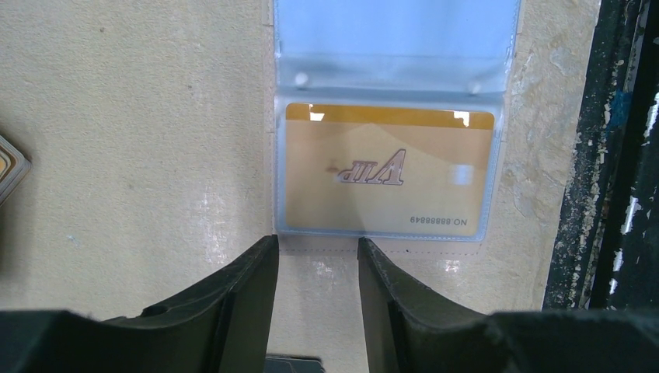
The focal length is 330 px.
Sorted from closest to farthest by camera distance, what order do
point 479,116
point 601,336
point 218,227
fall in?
point 601,336
point 479,116
point 218,227

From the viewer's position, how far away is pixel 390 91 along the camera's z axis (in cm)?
13.9

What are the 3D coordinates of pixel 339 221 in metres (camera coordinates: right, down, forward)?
(0.002, 0.015, 0.156)

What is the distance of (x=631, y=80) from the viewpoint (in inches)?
5.60

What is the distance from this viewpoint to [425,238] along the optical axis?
0.156 meters

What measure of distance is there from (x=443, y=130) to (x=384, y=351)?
0.098 meters

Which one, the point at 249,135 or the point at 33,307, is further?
the point at 33,307

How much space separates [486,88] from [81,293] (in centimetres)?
22.3

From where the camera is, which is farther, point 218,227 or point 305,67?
point 218,227

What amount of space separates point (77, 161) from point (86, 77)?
3.9 cm

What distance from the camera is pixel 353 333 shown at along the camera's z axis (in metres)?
0.176

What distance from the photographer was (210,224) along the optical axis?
16.2 cm

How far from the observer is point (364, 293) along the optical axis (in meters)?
0.119

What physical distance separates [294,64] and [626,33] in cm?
13.9

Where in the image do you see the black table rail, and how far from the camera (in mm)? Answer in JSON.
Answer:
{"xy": [614, 155], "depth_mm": 151}

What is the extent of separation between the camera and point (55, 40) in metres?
0.141

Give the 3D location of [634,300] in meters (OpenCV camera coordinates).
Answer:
(0.148, 0.055, 0.163)

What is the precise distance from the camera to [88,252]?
167 mm
